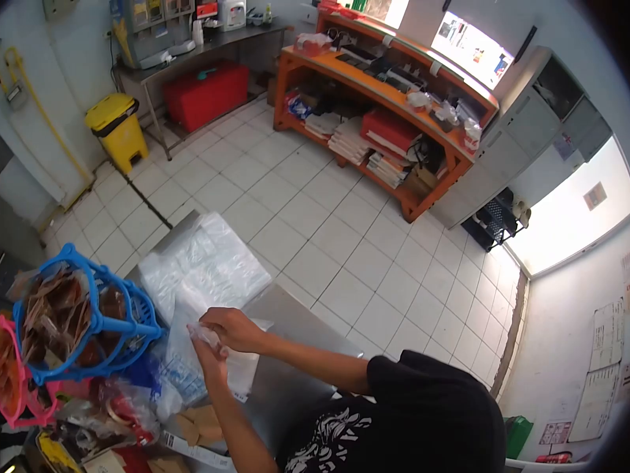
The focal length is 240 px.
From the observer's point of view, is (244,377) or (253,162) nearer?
(244,377)

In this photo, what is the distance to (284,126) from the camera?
6.319ft

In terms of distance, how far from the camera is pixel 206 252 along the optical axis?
2.138 feet

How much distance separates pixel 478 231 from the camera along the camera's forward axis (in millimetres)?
1999

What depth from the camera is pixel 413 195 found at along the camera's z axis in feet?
5.863

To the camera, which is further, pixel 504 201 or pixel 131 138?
pixel 504 201

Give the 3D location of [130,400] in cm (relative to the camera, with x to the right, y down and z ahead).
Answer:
(-47.1, 43.7, 38.0)

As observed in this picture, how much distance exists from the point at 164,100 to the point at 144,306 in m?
2.015

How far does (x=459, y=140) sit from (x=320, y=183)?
44.78 inches

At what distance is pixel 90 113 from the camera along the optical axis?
3.590 ft

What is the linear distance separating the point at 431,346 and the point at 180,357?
171.3 centimetres

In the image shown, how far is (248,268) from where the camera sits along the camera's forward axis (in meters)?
0.657

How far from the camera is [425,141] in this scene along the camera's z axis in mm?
1611

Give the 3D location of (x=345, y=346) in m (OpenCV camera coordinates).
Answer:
(0.092, 0.306, 0.626)

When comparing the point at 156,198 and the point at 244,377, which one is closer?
the point at 244,377

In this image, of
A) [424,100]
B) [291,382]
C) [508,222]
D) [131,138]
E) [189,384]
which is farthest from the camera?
[508,222]

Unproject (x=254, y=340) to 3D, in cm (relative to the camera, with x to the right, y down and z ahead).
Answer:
(-10.6, 18.9, 39.9)

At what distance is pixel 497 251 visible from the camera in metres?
2.150

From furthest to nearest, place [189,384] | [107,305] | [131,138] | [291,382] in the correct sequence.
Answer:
[131,138] > [291,382] > [189,384] > [107,305]

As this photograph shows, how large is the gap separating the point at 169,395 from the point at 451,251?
2.229 m

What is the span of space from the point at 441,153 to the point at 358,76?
0.844m

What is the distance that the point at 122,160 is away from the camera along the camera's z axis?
1532 mm

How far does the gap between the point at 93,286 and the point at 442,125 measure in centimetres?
171.2
